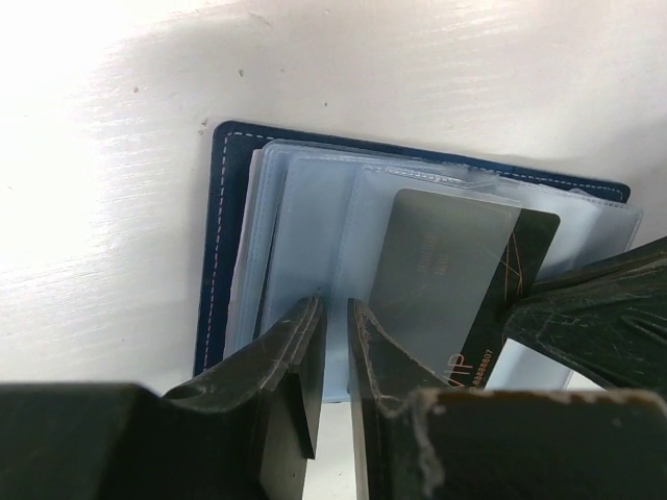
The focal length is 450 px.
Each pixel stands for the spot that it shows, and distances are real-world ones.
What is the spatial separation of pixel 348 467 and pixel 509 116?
163mm

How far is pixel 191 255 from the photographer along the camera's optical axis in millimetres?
144

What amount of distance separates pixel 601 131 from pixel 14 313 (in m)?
0.212

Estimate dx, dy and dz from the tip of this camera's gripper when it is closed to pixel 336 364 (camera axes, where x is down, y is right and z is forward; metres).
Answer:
(0.022, 0.001, 0.012)

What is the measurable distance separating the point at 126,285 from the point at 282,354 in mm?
73

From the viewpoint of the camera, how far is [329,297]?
14.9 centimetres

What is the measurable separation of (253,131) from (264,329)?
6.3 centimetres

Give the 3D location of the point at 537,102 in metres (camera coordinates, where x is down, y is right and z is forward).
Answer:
(-0.052, 0.072, 0.158)

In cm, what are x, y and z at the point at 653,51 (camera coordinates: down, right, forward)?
(-7.4, 11.9, 16.3)

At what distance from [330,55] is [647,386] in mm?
142

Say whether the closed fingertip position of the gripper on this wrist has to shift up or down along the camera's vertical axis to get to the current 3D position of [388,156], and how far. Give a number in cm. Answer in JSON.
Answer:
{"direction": "up", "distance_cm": 4.9}

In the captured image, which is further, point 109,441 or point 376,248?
point 376,248

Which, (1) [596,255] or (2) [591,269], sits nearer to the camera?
(2) [591,269]

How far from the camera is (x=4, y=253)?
12.9 cm

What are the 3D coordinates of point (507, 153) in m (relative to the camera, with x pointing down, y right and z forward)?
(-0.035, 0.063, 0.162)

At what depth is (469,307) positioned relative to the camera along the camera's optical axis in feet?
0.510

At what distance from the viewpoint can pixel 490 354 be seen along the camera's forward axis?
0.541ft

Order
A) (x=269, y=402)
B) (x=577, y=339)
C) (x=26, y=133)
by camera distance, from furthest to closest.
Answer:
(x=577, y=339)
(x=26, y=133)
(x=269, y=402)

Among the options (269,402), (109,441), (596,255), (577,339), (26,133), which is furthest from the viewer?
(596,255)

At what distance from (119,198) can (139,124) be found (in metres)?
0.022

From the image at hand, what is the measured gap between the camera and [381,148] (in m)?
0.148

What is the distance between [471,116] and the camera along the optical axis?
0.501 ft

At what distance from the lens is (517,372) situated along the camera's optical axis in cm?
19.3

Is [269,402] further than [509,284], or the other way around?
[509,284]

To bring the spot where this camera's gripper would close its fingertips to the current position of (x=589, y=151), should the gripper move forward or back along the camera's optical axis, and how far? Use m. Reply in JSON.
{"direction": "forward", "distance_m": 0.023}

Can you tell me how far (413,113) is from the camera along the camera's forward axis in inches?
5.77

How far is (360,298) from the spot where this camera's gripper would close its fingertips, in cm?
1.0
